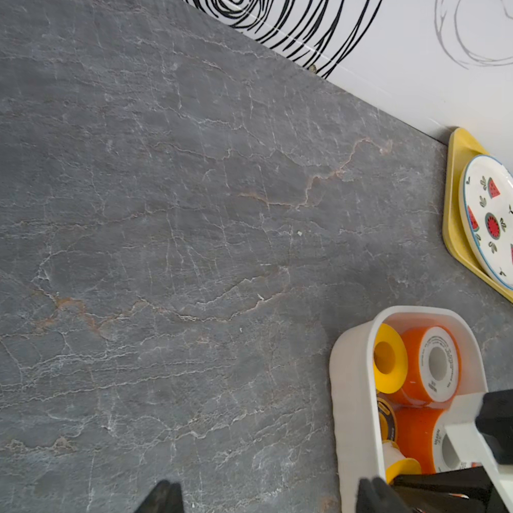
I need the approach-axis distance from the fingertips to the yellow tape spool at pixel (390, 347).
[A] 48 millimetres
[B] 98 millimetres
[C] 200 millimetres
C
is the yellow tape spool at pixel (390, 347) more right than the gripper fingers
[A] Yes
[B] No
A
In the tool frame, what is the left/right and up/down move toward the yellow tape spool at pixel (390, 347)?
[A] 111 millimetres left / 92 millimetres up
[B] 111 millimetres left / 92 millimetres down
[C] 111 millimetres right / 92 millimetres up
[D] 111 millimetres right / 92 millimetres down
D
